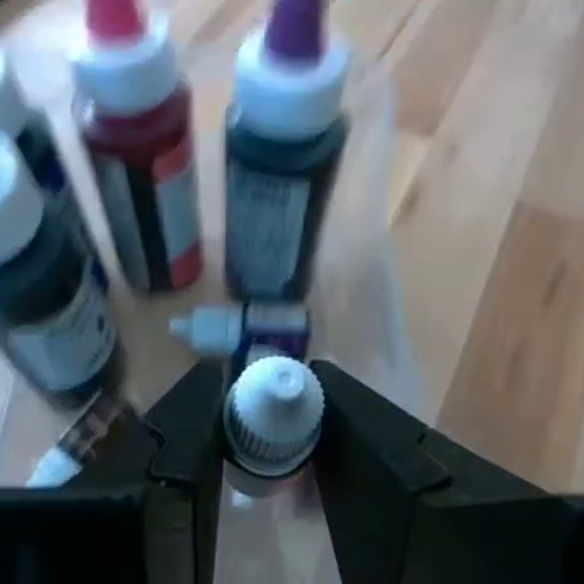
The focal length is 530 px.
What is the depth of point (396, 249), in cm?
22.1
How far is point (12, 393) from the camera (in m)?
0.187
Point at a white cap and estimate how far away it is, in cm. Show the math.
Pixel: (274, 399)
Opposite edges: (274, 357), (274, 476)
Size in pixels = 476 - 357 = 119 px
True size ≈ 2.0 cm
Distance = focal length * true size / size in pixels = 530 * 2.0 / 119 = 8.9 cm
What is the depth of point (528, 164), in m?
0.248
